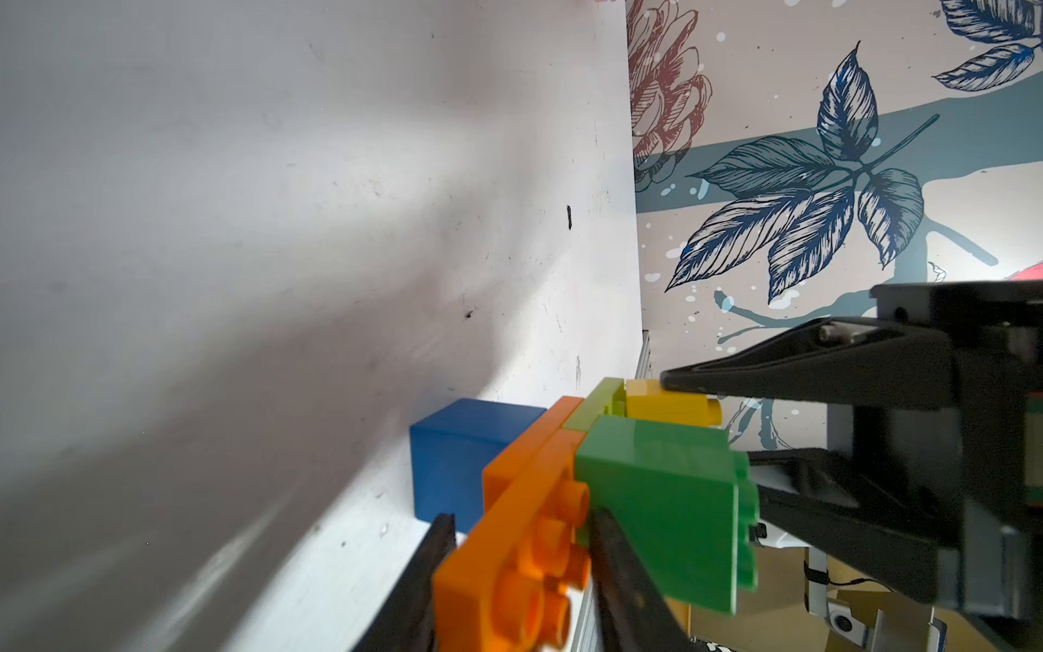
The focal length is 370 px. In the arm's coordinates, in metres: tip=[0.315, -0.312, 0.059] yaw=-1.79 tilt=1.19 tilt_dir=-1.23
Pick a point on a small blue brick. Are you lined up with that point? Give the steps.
Small blue brick: pixel (458, 440)
Where the gripper would land, going straight down: (520, 526)
Gap right in the picture ≈ 0.012 m (as if seen from straight overhead; perspective puts the point's pixel left of the landing spot)
Gap up in the picture ≈ 0.015 m
Picture right, in the arm's axes = (cos(yaw), sin(yaw)) = (cos(-1.79), sin(-1.79)) = (-0.217, -0.976)
Picture up, in the arm's axes = (-sin(yaw), cos(yaw)) = (0.976, -0.217)
Move = gap right × picture right + gap up × picture up = 0.012 × (-0.217, -0.976) + 0.015 × (0.976, -0.217) = (0.012, -0.015) m
New position = tip + move = (0.315, -0.312) + (0.012, -0.015) = (0.327, -0.327) m
Distance to move = √(0.012² + (-0.015)²) = 0.019 m
Lined up (within 0.02 m)? 0.019 < 0.02, so yes
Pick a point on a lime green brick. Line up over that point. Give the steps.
Lime green brick: pixel (606, 401)
Where the gripper would land, going straight down: (520, 526)
Gap right in the picture ≈ 0.048 m
Gap up in the picture ≈ 0.024 m
Picture right, in the arm's axes = (cos(yaw), sin(yaw)) = (cos(-1.79), sin(-1.79)) = (-0.217, -0.976)
Picture up, in the arm's axes = (-sin(yaw), cos(yaw)) = (0.976, -0.217)
Move = gap right × picture right + gap up × picture up = 0.048 × (-0.217, -0.976) + 0.024 × (0.976, -0.217) = (0.013, -0.052) m
New position = tip + move = (0.315, -0.312) + (0.013, -0.052) = (0.328, -0.364) m
Distance to move = √(0.013² + (-0.052)²) = 0.054 m
Lined up already (within 0.02 m)? 0.054 ≥ 0.02, so no
